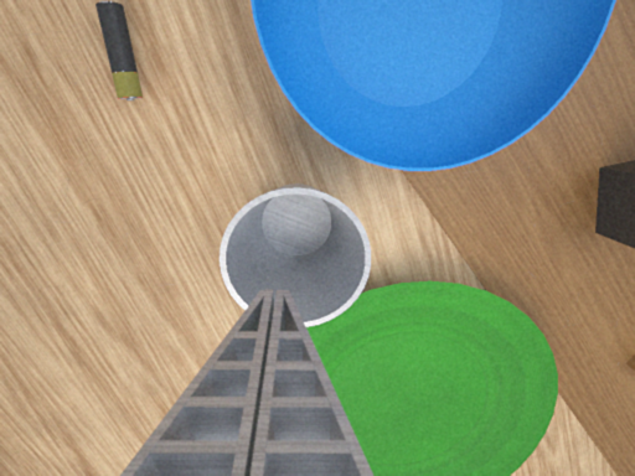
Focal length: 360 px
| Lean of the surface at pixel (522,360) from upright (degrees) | 75 |
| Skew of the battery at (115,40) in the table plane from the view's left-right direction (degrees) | 86 |
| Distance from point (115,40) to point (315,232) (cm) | 16.6 |
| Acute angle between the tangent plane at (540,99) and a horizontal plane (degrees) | 75 |
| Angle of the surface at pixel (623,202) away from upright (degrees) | 0 |
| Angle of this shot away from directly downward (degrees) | 19 |
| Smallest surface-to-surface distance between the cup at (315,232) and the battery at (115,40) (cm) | 9.5 |
